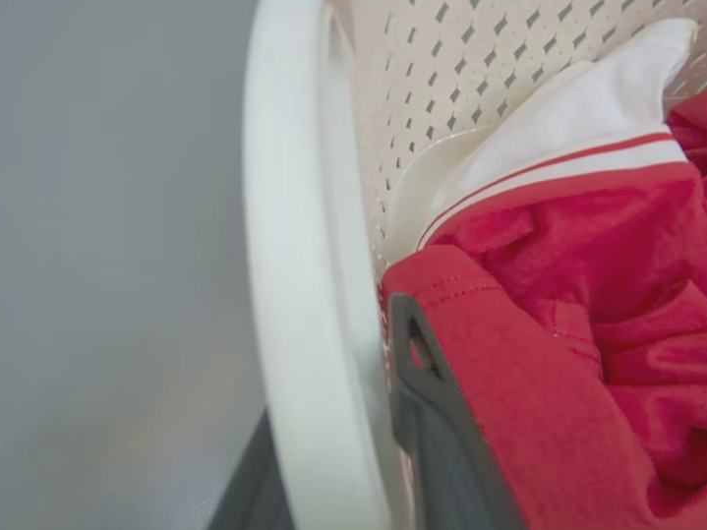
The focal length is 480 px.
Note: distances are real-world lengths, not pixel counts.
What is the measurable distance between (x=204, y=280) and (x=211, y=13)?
219mm

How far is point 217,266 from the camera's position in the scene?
0.309 meters

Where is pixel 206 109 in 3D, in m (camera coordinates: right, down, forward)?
(-0.111, -0.118, 0.363)

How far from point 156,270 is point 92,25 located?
21.2 cm

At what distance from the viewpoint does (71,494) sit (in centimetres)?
26.7

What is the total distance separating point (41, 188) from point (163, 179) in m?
0.094

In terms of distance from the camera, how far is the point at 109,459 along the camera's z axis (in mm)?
262

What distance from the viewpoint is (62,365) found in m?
0.281

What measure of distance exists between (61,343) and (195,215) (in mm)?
117

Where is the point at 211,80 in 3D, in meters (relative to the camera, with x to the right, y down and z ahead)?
(-0.108, -0.141, 0.367)

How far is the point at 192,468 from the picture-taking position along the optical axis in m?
0.255

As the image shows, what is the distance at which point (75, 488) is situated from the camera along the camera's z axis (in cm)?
26.7

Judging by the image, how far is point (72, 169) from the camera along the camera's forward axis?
1.151 ft

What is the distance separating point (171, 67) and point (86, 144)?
8.7cm

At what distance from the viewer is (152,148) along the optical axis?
353 millimetres

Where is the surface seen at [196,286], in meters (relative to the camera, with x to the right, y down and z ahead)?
(-0.098, 0.013, 0.295)

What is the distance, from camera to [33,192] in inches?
13.72
